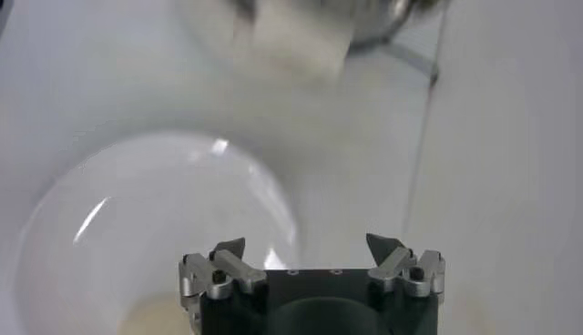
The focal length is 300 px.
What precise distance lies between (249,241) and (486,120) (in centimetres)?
41.8

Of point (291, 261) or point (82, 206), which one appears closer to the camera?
point (82, 206)

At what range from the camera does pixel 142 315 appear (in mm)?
362

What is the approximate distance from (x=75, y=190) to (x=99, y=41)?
0.177 meters

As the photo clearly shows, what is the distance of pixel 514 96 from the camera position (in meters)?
0.470

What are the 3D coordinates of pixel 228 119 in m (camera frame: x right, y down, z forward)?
(-0.089, -0.073, 0.409)

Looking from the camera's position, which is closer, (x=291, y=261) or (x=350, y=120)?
(x=291, y=261)

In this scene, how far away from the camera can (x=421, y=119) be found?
54.3cm

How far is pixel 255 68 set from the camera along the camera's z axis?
1.393 feet

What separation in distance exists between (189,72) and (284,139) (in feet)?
0.515

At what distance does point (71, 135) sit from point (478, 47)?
626mm

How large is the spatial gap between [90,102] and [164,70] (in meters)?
0.092

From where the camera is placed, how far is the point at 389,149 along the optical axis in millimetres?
516

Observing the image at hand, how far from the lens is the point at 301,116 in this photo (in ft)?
1.485

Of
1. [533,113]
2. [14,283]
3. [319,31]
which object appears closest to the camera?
[319,31]

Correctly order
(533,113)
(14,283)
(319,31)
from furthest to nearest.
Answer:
(533,113) → (14,283) → (319,31)

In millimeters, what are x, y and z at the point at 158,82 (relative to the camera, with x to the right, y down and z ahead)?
(-170, -114, 375)

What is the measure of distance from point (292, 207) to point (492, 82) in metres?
0.391

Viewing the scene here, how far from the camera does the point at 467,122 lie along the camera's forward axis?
49.3cm

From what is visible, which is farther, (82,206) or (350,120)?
(350,120)

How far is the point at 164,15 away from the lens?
0.378 metres

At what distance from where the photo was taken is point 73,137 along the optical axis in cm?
33.9

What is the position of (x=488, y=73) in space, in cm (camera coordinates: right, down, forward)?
(32.8, -16.8, 50.0)
